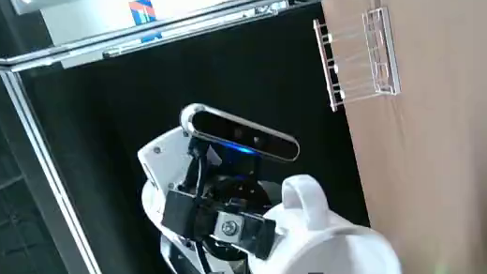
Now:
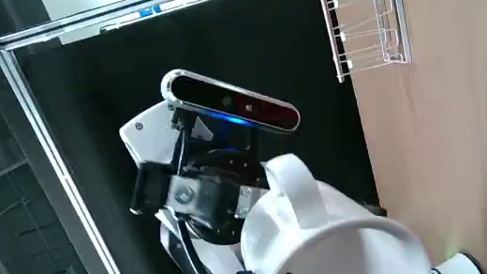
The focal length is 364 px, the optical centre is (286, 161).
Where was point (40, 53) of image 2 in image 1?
[45, 76]
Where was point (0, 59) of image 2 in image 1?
[6, 80]
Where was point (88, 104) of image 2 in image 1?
[88, 125]
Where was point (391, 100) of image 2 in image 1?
[382, 129]
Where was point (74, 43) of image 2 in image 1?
[78, 67]
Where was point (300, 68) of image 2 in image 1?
[295, 95]
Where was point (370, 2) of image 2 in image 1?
[362, 37]
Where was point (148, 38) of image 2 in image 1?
[150, 64]
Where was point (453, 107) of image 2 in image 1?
[439, 138]
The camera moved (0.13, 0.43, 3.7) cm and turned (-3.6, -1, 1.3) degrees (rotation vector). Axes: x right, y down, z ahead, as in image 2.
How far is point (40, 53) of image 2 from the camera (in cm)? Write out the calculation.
Match in image 1: (45, 76)
Lens distortion: small
With the camera's turn undone = (45, 76) rotated by (3.6, 1, -1.3) degrees = (48, 58)
Shift in x = 48 - 40 = 8 px, too small to triangulate
Estimated depth ≈ 128.6 cm
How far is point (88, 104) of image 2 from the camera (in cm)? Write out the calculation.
Match in image 1: (88, 125)
Lens distortion: small
With the camera's turn undone = (88, 125) rotated by (3.6, 1, -1.3) degrees = (94, 107)
Shift in x = 94 - 88 = 6 px, too small to triangulate
Estimated depth ≈ 135.6 cm
